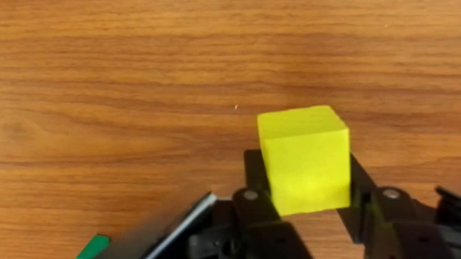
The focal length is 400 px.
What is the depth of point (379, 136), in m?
0.23
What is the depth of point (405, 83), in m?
0.22
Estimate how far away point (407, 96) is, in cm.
22.4
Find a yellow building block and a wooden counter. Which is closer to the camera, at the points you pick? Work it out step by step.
Yellow building block: pixel (306, 159), depth ≈ 14.2 cm
Wooden counter: pixel (104, 17), depth ≈ 23.4 cm
Compare the depths: 14.2 < 23.4
Closer to the camera: yellow building block
